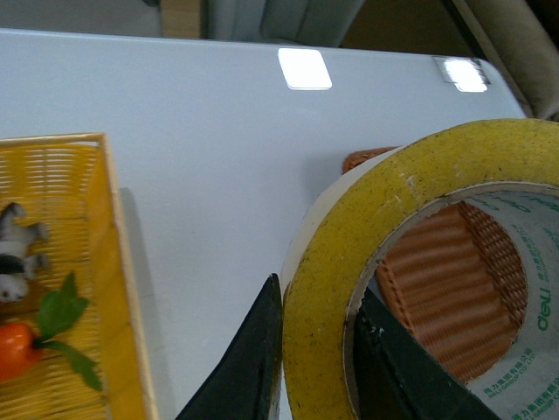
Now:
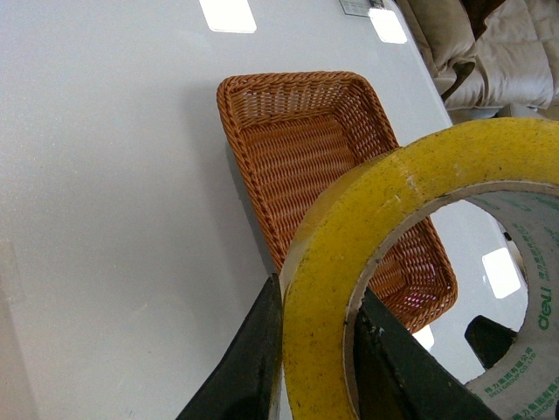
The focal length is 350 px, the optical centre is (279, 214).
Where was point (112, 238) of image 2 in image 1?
[248, 298]
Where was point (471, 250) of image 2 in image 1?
out of view
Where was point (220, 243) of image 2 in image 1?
hidden
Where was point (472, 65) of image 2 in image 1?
out of view
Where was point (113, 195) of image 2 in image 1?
[248, 258]
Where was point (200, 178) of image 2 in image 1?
hidden
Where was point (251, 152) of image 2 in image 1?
hidden
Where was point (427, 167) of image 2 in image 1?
moved
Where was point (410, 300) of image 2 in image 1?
hidden
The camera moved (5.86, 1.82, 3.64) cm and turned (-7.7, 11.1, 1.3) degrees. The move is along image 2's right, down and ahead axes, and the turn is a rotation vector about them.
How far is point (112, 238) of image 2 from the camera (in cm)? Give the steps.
Match in image 1: (248, 298)
Lens distortion: small
Corrected for the turn = (248, 298) rotated by (7.7, -11.1, -1.3) degrees = (180, 253)
Disparity in x = 180 - 112 = 68 px
Pixels from centre = 180 - 279 = -99 px
Depth = (focal length * move right - pixels from centre * move ahead) / disparity = (350 * 5.86 - (-99) * 3.64) / 68 = (2051 - (-360.36)) / 68 = 2411.36 / 68 = 35.5 cm
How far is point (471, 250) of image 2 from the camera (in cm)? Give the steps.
Match in image 1: out of view, so can't triangulate
Depth: about 57.9 cm
